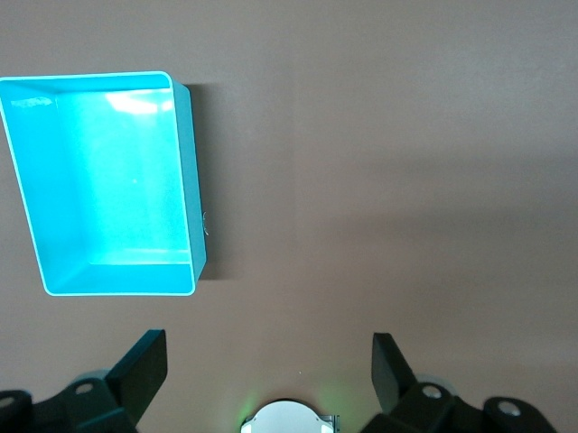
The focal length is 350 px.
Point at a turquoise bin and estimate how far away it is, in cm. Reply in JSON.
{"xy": [101, 143], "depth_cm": 57.8}
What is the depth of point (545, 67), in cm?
52.1
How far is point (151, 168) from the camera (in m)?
0.59
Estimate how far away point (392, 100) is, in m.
0.54
